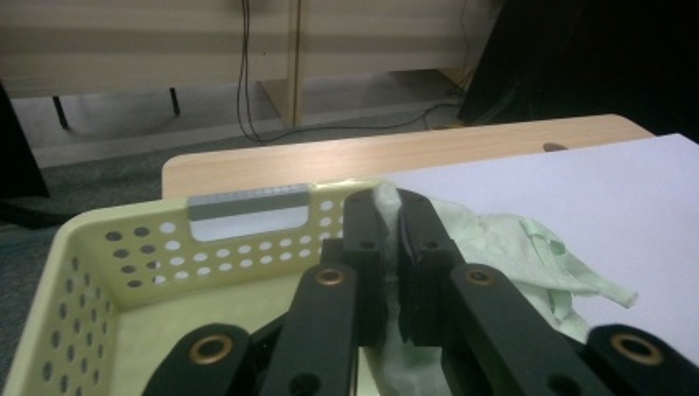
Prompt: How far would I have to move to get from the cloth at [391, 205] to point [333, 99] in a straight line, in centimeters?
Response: ~187.3 cm

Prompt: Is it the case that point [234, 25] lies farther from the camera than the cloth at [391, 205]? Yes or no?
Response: yes

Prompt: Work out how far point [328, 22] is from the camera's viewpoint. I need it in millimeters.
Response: Somewhere near 1381 mm.

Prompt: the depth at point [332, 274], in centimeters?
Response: Depth: 7.2 cm.

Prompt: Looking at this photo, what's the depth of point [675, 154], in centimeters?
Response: I'd estimate 54.9 cm.

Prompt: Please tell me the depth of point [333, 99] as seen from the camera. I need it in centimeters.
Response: 188.9 cm.

